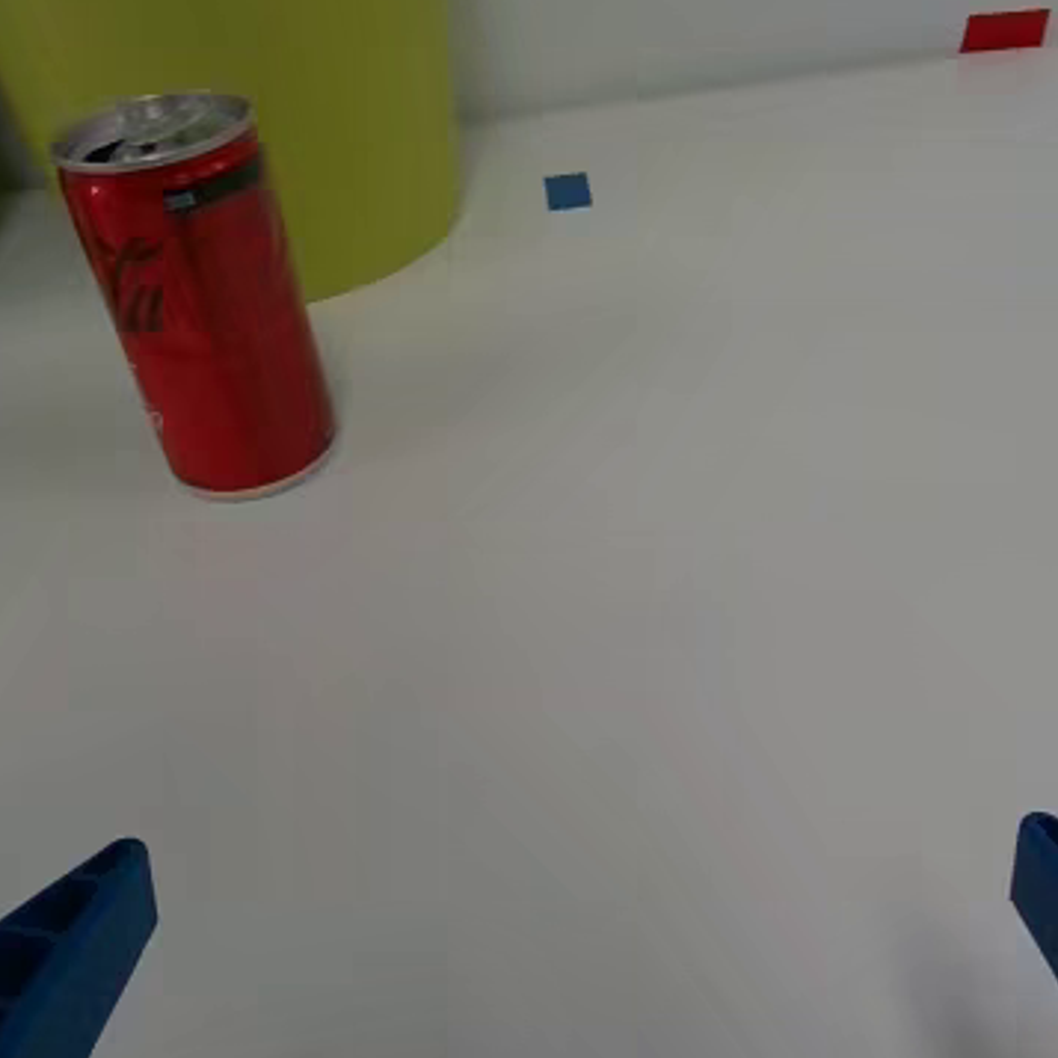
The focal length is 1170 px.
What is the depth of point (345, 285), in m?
0.44
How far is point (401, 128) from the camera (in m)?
0.43
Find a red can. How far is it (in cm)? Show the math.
Position in the image: (200, 294)
Edge pixels: (142, 97), (251, 494)
Apparent span = sqrt((251 - 142)**2 + (494 - 97)**2) = 412 px
True span ~ 11.3 cm
Distance = focal length * true span / apparent span = 1170 * 11.3 / 412 = 32.1 cm
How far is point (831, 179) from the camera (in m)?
0.49
